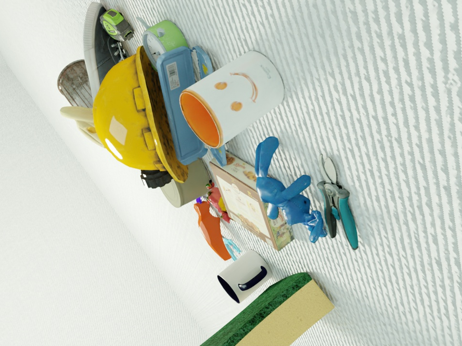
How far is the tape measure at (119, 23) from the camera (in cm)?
84.2
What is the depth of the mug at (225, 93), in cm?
55.4
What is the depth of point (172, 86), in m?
0.665
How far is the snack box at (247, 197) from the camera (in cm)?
78.1
